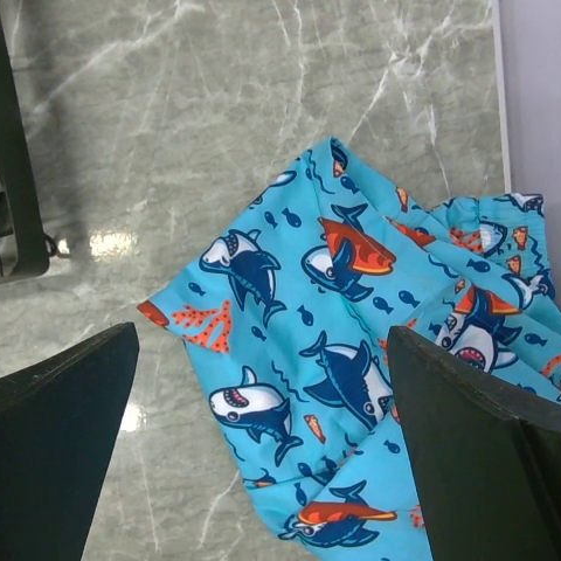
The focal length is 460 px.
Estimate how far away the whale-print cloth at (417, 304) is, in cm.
33.4
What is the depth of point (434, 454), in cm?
10.4
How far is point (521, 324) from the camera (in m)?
0.32
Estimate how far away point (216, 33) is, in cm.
36.1
